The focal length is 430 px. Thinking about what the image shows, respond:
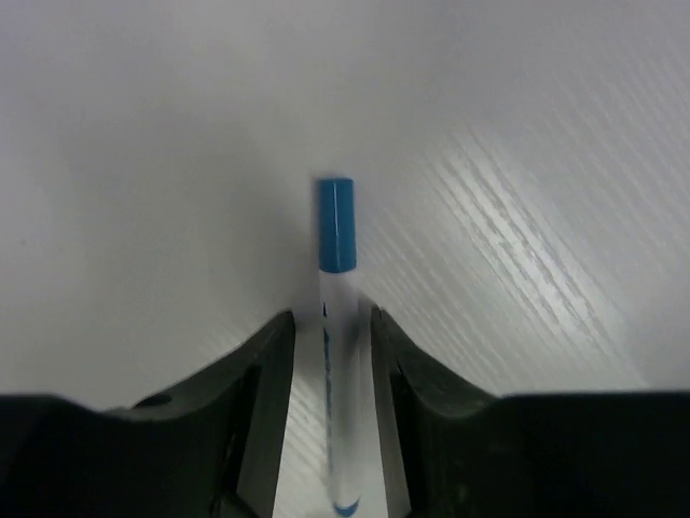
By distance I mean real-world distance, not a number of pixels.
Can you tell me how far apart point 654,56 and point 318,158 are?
0.111 metres

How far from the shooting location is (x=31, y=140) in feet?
0.442

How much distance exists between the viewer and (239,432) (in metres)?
0.071

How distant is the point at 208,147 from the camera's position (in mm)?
136

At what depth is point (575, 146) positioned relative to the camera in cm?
13.8

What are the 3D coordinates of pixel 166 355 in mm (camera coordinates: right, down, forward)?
(-63, 33, 149)

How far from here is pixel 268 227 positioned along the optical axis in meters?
0.141

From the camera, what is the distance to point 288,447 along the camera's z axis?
157 mm

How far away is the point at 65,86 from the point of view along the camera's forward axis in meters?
0.132

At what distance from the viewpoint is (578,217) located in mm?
143

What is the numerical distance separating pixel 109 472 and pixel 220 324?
11.0 centimetres

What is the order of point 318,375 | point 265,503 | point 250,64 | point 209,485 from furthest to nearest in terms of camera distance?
point 318,375, point 250,64, point 265,503, point 209,485

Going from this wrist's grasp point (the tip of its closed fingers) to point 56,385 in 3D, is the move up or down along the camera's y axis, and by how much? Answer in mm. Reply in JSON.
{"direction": "down", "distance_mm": 25}

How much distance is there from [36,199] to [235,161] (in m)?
0.067

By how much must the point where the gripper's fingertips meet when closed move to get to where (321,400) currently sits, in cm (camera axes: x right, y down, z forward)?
(-0.4, 3.1, 0.4)

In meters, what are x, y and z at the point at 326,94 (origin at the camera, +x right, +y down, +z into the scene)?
(-0.007, -0.053, 0.134)

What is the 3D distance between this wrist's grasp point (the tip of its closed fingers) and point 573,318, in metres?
0.085

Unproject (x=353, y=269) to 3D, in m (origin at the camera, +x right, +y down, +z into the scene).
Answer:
(0.002, 0.002, 0.142)

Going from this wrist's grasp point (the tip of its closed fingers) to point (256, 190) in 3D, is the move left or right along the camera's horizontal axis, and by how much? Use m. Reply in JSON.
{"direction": "left", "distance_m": 0.024}

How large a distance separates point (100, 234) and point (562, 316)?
161mm

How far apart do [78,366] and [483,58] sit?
171mm

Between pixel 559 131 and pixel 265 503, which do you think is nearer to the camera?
pixel 265 503

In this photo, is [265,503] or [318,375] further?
[318,375]

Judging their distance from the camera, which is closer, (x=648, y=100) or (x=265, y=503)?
(x=265, y=503)

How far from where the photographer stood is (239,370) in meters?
0.090

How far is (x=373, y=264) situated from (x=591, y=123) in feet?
0.276

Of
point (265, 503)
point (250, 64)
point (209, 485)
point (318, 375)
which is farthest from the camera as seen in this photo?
point (318, 375)
